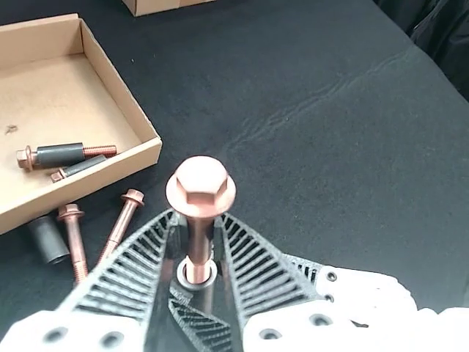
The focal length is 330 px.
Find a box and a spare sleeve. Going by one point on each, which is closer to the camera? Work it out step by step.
Box: at (67, 96), depth ~ 31.4 cm
Spare sleeve: at (46, 239), depth ~ 24.7 cm
Compare the depths: 24.7 < 31.4
Closer: spare sleeve
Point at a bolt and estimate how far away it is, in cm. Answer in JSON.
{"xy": [199, 192], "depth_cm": 10.5}
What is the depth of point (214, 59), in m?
0.41
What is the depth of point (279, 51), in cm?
46.3
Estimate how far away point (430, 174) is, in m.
0.45
